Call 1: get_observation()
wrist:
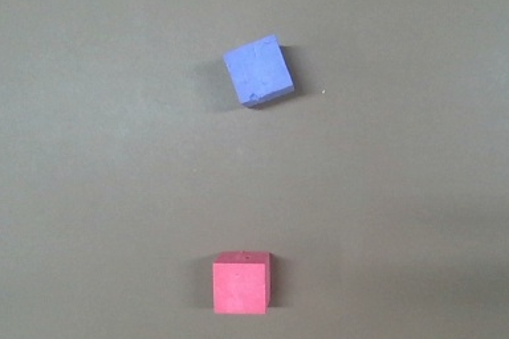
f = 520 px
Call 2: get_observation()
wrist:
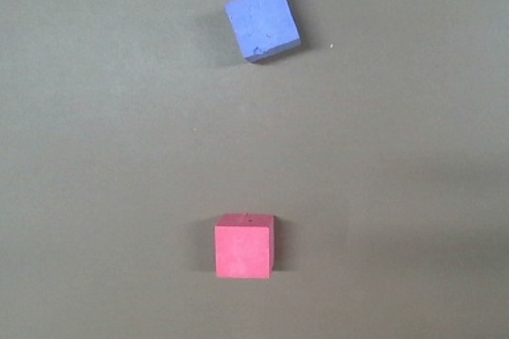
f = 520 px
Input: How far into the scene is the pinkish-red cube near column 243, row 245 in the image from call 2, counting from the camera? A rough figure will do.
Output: The pinkish-red cube near column 243, row 245 in the image from call 2 appears at a camera distance of 22 inches.
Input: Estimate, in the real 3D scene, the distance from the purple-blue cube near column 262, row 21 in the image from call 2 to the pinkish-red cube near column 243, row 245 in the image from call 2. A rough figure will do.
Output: From the purple-blue cube near column 262, row 21 in the image from call 2 to the pinkish-red cube near column 243, row 245 in the image from call 2 it is 9 inches.
